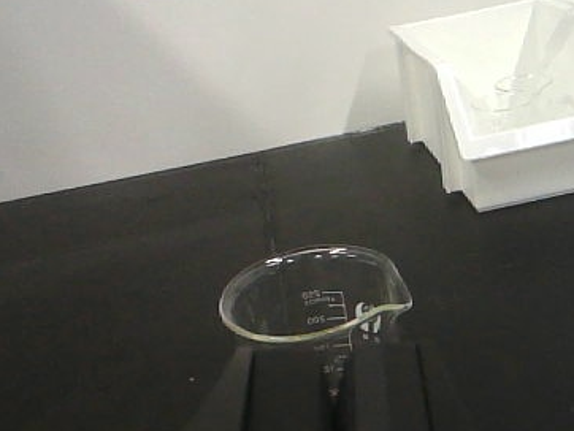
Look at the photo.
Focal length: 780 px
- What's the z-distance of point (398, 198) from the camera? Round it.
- around 65 centimetres
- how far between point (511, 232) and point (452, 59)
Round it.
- around 25 centimetres
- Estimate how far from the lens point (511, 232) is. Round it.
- around 56 centimetres
